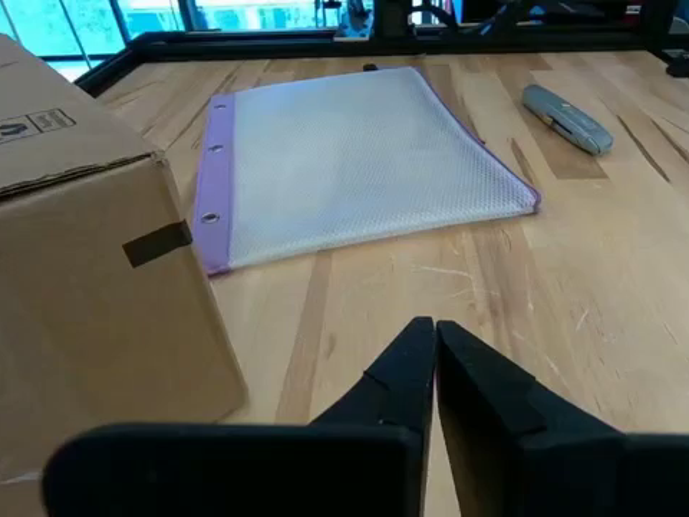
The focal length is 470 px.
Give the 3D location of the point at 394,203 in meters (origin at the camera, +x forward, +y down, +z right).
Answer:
(0.354, -0.042, 0.039)

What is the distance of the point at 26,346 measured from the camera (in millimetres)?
151

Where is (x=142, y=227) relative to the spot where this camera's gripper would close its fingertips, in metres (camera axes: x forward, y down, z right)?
(0.053, -0.030, -0.087)

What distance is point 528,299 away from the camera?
0.273 metres

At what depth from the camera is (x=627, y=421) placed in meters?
0.206

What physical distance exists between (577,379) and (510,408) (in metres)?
0.195

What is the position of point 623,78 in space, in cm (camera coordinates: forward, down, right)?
(53.9, -22.3, 34.4)

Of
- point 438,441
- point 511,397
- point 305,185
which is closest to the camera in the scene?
point 511,397

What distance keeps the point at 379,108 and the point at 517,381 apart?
0.458 meters

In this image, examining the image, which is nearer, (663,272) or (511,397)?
(511,397)

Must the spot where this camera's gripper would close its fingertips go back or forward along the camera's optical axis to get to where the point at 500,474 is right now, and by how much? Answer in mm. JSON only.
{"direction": "back", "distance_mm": 50}

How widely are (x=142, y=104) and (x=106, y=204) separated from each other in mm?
473

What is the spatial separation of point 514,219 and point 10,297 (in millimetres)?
299

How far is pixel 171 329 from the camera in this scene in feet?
0.598

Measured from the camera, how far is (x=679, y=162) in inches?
14.97

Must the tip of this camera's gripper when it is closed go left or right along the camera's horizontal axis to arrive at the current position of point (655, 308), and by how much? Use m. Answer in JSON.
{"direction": "right", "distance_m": 0.164}

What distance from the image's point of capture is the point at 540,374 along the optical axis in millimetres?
232

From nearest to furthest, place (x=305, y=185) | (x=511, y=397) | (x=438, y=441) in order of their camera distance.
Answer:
(x=511, y=397) < (x=438, y=441) < (x=305, y=185)

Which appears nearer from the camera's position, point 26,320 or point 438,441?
point 26,320

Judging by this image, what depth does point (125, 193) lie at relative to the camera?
0.505 ft

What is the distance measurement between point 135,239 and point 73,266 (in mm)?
19

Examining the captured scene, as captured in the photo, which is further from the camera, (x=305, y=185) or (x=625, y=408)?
(x=305, y=185)

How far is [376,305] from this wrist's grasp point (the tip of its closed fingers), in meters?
0.173

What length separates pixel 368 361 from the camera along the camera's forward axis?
250mm

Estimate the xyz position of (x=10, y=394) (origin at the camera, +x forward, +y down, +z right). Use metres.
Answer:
(0.153, 0.042, -0.103)

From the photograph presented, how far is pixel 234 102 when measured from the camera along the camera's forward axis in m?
0.534

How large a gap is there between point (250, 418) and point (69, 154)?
5.44 inches
